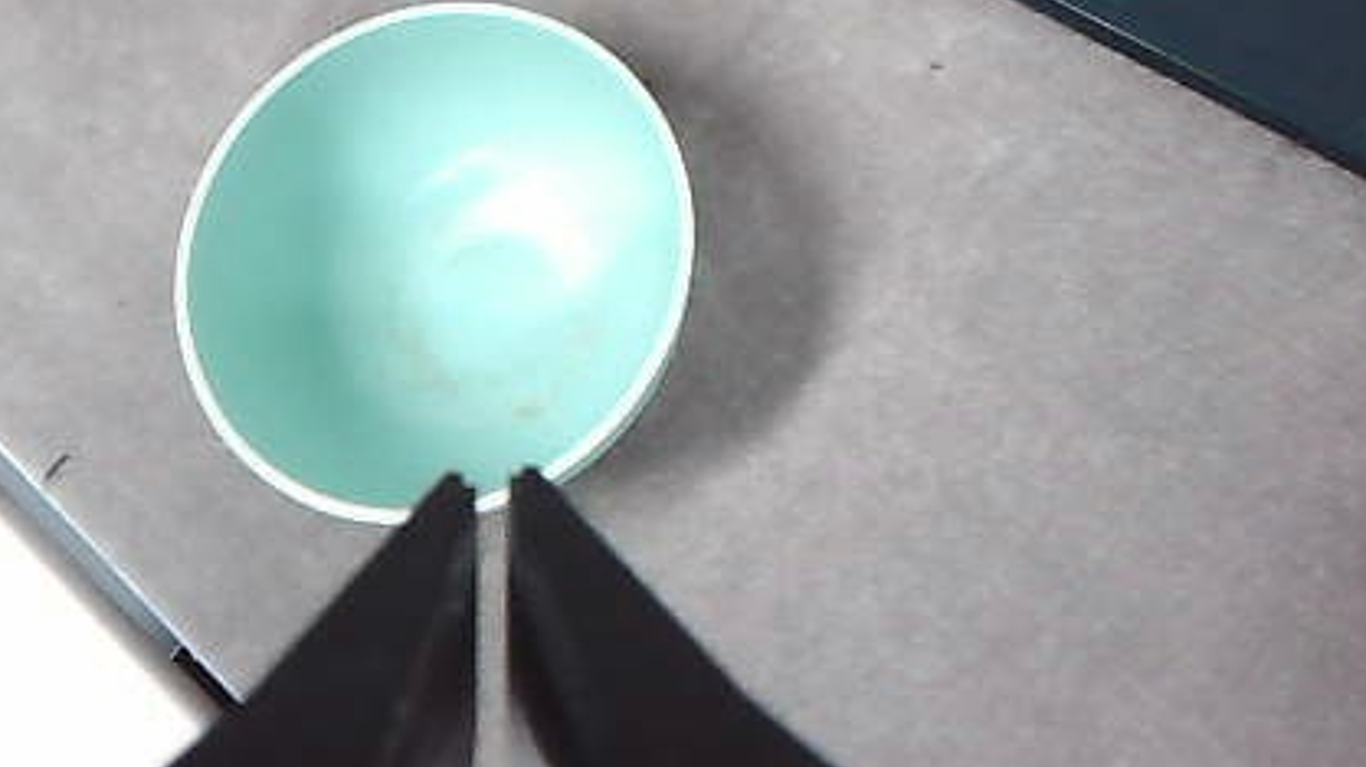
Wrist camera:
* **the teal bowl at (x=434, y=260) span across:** 118 millimeters
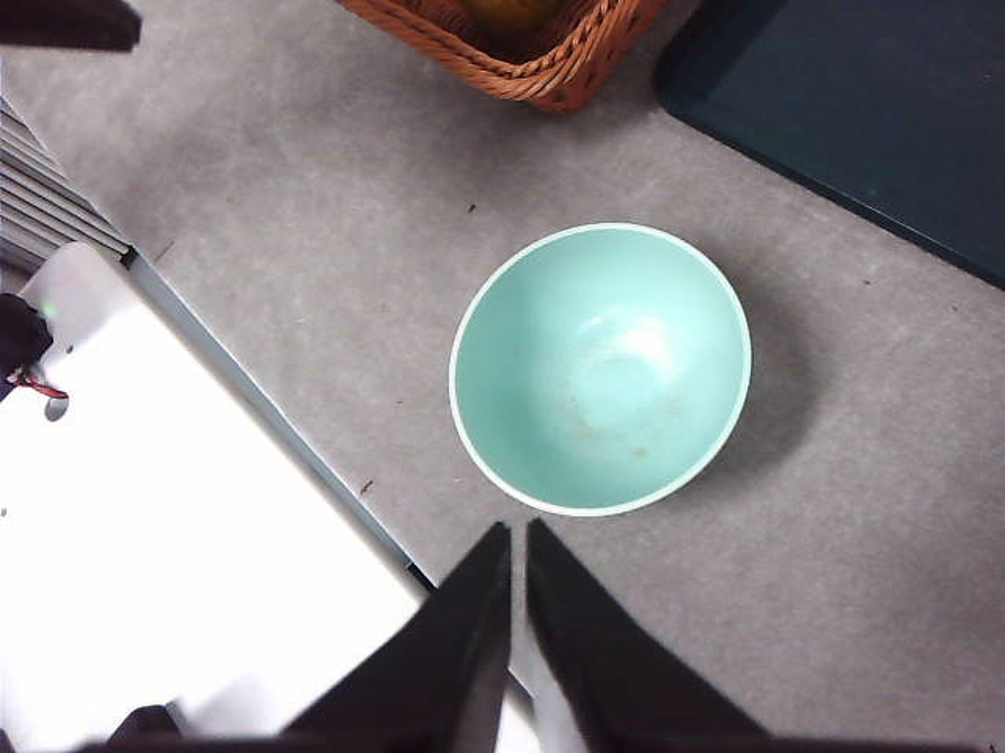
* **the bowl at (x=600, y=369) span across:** 120 millimeters
